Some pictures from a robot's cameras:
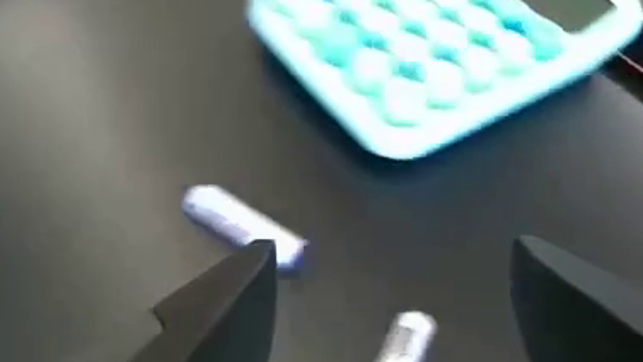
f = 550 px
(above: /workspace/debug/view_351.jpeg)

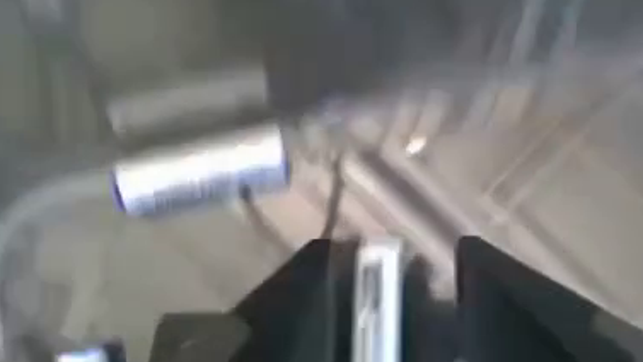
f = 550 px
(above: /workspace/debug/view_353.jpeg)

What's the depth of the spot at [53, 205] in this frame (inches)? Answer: About 5.6 inches
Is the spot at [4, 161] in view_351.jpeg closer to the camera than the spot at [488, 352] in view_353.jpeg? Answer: No
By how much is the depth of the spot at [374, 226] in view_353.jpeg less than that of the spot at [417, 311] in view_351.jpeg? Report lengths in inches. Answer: 1.5 inches
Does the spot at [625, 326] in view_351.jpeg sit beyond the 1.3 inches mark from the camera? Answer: Yes
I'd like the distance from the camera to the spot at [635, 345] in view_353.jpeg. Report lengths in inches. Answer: About 2.5 inches
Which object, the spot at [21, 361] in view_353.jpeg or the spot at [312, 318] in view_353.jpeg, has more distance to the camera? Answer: The spot at [21, 361] in view_353.jpeg
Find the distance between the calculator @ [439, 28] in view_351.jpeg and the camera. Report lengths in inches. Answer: About 9.6 inches
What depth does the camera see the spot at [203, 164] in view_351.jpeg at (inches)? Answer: About 8.3 inches
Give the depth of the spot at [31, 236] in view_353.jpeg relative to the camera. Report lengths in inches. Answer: About 5.6 inches
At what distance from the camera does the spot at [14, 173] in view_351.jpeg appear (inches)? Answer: About 8.0 inches
